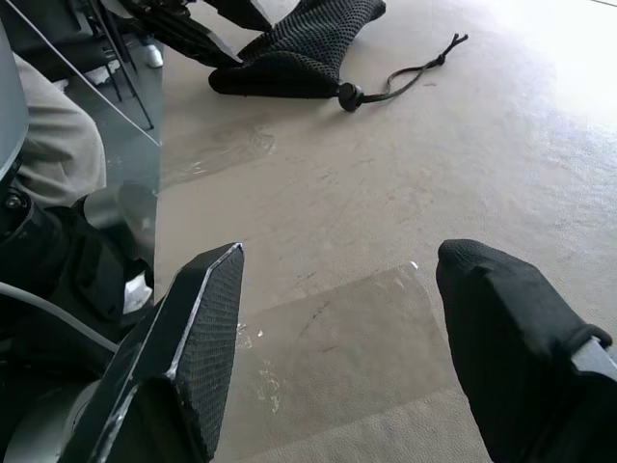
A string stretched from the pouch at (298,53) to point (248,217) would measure 14.9 cm.
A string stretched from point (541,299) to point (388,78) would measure 23.1 cm.
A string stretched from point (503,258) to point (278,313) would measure 8.5 cm.
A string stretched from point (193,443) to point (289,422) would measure 6.0 cm.
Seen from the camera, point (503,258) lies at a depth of 8.1 cm.
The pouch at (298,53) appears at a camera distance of 26.8 cm.
